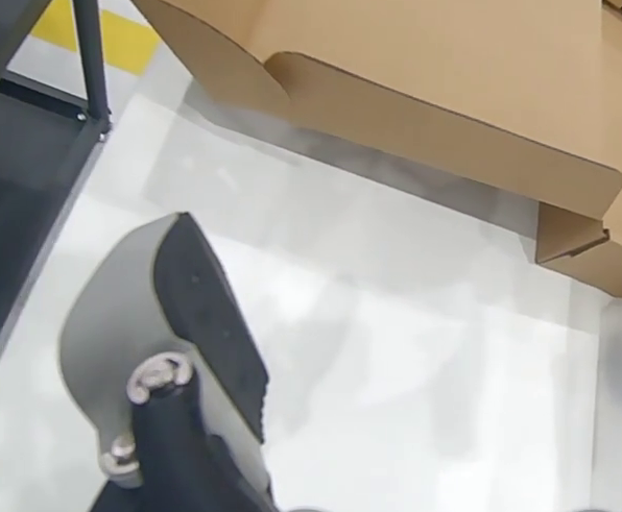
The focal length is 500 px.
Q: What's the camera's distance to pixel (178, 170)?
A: 0.267 m
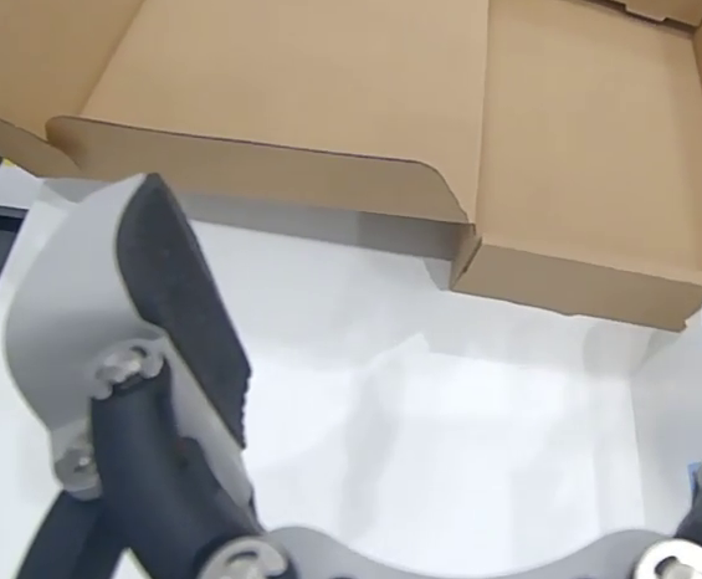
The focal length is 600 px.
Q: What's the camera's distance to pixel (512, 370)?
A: 0.333 m
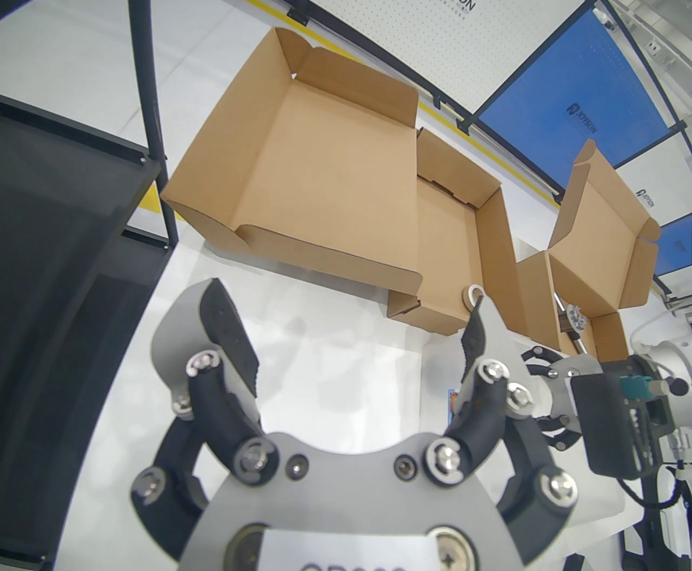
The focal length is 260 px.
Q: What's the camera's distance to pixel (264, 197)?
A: 0.278 m
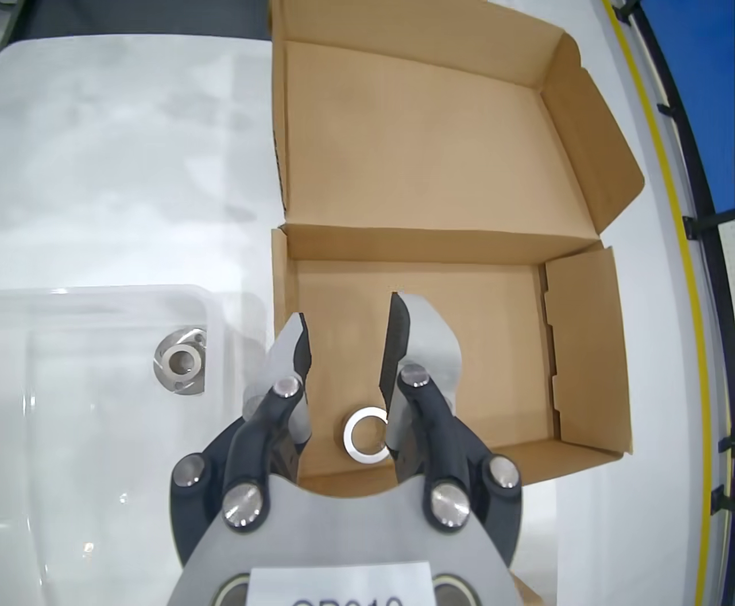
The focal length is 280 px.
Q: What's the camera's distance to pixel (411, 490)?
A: 0.061 m
